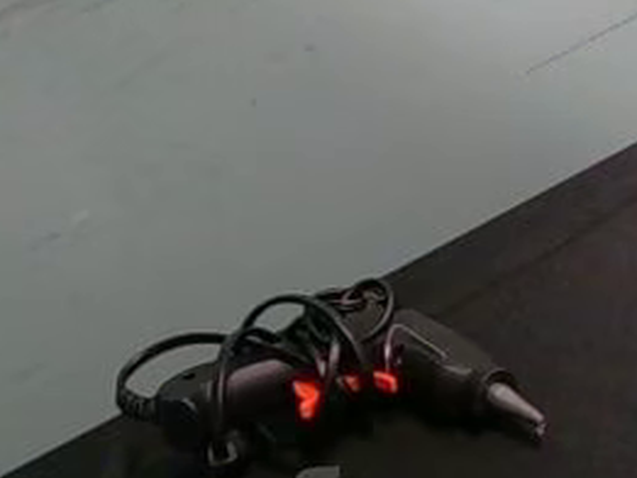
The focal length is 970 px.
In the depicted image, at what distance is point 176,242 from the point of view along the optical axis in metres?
0.744

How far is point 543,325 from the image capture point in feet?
1.247

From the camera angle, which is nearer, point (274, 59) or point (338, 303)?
point (338, 303)

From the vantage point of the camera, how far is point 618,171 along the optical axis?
0.445 metres

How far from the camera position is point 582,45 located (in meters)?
0.724

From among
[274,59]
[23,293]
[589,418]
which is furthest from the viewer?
[23,293]

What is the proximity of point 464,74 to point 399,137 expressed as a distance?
7.0 cm

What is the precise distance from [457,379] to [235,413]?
0.274 ft

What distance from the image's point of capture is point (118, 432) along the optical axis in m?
0.454

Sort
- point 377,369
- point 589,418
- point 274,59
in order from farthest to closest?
point 274,59
point 377,369
point 589,418

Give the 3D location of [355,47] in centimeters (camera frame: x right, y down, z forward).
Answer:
(2.7, -14.0, 70.0)

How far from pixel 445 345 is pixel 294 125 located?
15.03 inches

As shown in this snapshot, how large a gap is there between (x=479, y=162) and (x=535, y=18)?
4.81 inches

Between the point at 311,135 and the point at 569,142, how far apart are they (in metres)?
0.210

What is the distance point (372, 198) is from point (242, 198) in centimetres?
9.7

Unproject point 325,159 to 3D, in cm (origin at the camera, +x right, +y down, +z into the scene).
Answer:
(0.7, -6.0, 73.3)

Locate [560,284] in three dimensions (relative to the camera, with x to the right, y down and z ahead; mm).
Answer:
(101, 19, 397)

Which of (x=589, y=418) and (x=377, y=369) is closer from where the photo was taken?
(x=589, y=418)

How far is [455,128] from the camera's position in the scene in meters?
0.738

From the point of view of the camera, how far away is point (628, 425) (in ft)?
1.035

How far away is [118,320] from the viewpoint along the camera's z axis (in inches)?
30.11

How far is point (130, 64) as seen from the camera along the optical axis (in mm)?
685
